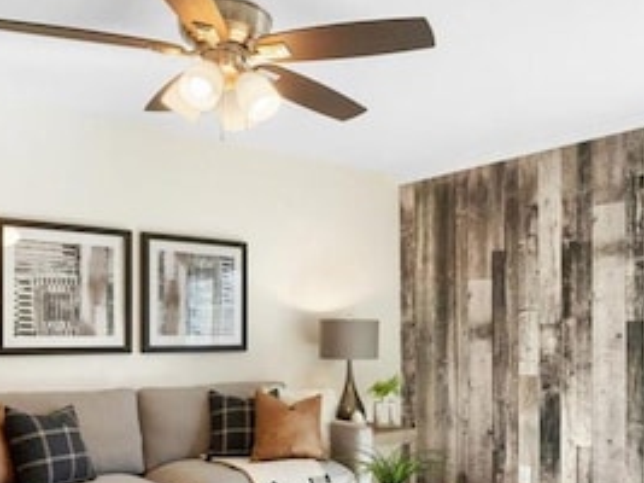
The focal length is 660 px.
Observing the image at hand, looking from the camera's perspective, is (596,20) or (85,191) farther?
(85,191)

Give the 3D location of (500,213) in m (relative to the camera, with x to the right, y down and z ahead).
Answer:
(1.19, -0.16, 4.41)

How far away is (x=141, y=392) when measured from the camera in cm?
366

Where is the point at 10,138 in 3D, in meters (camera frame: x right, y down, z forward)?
(-1.58, -0.50, 3.61)

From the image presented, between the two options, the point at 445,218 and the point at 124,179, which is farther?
the point at 445,218

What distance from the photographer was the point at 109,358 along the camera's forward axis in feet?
12.3

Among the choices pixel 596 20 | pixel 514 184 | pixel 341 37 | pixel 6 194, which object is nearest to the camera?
pixel 341 37

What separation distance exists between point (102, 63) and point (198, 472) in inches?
77.3

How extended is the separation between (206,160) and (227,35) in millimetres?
2182

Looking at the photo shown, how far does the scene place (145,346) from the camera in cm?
386

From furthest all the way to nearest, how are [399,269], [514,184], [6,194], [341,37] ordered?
[399,269] > [514,184] > [6,194] > [341,37]

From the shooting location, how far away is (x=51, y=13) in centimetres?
268

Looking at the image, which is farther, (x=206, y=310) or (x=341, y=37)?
(x=206, y=310)

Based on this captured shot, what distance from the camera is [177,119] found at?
12.9 ft

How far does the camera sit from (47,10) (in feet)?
8.73

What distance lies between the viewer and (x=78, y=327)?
366 centimetres

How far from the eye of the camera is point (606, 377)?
368 centimetres

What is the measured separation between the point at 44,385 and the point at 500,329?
2.78 metres

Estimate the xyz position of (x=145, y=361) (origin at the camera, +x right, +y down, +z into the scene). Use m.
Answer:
(-1.02, 0.71, 3.87)

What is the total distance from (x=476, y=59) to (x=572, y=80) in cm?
55

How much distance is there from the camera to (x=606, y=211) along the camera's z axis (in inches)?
150

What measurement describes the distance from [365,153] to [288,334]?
1.33 m

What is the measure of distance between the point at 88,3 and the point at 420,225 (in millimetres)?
2999
